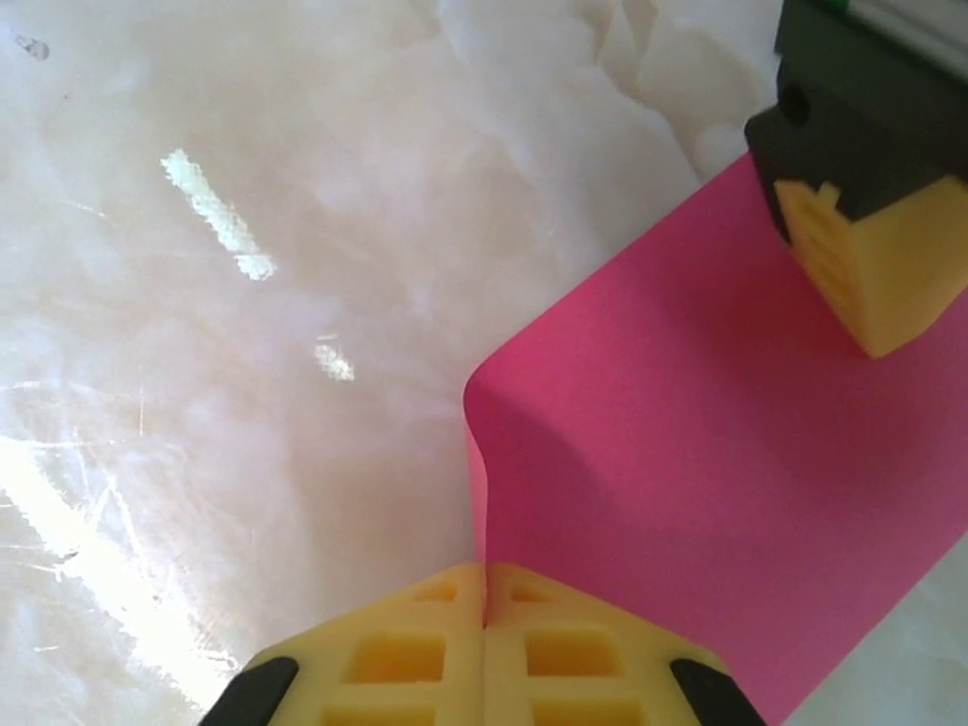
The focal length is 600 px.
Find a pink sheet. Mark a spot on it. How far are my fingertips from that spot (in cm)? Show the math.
Where the fingertips would meet: at (488, 594), depth: about 9.3 cm
Pink sheet: at (693, 454), depth: about 12.4 cm
Ahead = object depth - fingertip depth = 12.4 - 9.3 = 3.1 cm
Right of the fingertips: about 4.3 cm
Down from the fingertips: about -1.8 cm
Straight-line distance = sqrt(ahead^2 + right^2 + down^2) = sqrt(3.1^2 + 4.3^2 + (-1.8)^2) = 5.6 cm
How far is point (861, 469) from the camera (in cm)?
12.8
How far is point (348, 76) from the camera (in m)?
0.119
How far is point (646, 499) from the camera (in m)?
0.122
